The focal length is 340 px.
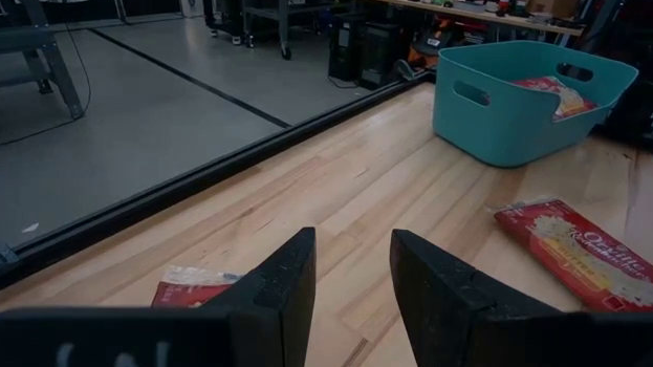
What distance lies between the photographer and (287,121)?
2.371 meters

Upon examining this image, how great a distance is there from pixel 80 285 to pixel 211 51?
3833mm

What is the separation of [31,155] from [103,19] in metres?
3.253

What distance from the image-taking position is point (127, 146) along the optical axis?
1.945m

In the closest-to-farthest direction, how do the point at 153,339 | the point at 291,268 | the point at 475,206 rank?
the point at 153,339, the point at 291,268, the point at 475,206

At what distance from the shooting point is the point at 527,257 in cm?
33.5

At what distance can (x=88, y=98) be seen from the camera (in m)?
2.446

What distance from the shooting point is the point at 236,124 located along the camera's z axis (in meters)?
2.280

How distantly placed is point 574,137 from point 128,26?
504.5 centimetres

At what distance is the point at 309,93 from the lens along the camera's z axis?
2.845 metres

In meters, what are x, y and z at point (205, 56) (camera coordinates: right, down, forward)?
(-1.243, -1.312, 3.485)

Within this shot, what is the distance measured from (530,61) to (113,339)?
2.397ft

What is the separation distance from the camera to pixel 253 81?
2.981 metres

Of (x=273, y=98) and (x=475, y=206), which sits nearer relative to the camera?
(x=475, y=206)

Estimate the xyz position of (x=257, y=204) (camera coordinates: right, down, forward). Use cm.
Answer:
(-7.5, 2.3, 36.8)

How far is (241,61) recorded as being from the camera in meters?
3.439

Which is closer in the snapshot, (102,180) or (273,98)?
(102,180)

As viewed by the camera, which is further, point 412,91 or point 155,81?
point 155,81

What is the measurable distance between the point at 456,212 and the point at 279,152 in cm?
23.7

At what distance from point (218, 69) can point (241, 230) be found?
3.192m

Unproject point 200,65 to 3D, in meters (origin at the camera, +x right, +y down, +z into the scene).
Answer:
(-1.200, -1.124, 3.225)

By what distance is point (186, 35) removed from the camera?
13.534 ft

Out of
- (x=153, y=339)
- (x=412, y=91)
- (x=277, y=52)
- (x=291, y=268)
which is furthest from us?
(x=277, y=52)
